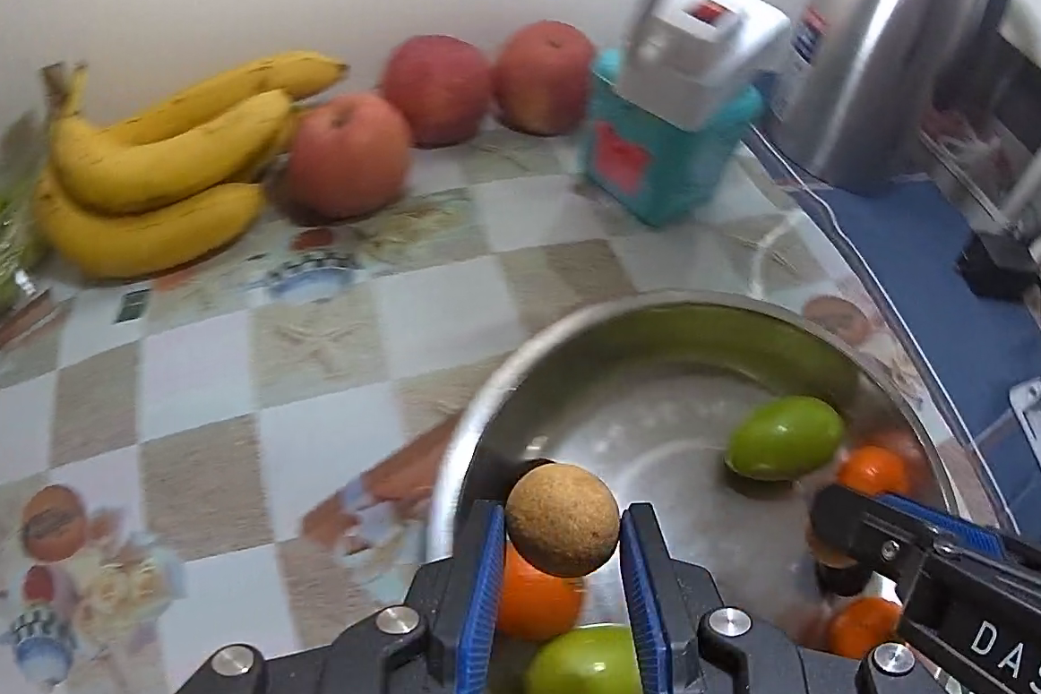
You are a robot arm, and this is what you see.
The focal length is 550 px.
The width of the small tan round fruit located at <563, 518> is 1.0 inches.
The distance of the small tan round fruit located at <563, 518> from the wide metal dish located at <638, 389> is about 5.8 inches.
